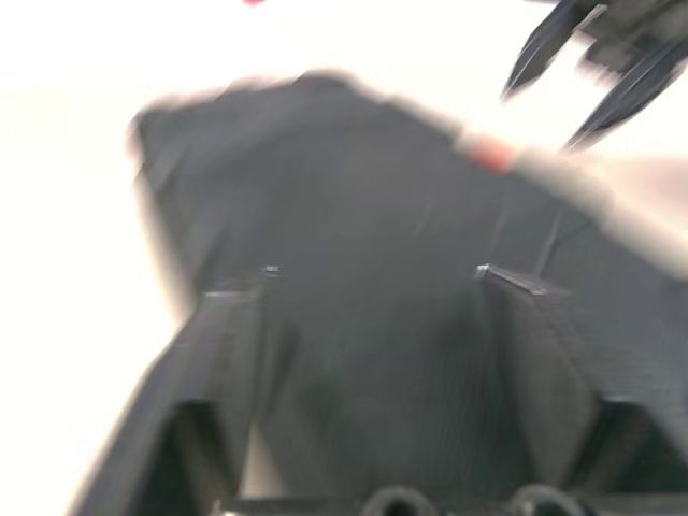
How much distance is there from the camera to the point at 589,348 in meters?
0.065

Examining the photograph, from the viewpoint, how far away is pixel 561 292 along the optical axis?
3.17 inches

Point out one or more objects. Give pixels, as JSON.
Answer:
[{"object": "textured shell", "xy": [355, 171]}]

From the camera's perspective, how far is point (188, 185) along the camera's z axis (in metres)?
0.202

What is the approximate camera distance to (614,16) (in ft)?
0.691

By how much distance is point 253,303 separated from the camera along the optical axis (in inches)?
3.21

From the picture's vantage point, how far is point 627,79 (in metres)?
0.201

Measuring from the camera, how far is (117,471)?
0.208 ft

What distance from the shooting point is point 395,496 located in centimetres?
6.0
